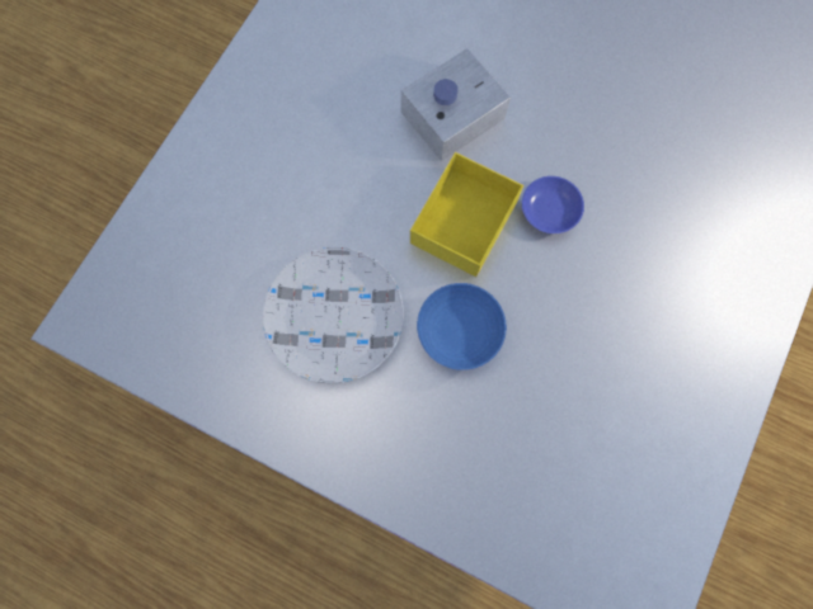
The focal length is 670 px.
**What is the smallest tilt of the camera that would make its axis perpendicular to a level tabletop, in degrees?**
15

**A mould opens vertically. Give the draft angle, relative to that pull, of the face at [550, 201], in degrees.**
89

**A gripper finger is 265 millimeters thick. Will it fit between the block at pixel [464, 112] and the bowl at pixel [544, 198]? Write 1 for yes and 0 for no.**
0

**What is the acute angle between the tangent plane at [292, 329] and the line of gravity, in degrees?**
88

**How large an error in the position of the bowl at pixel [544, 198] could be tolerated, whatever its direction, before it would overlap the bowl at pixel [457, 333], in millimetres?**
136

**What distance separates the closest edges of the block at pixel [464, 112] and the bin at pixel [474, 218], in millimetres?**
21

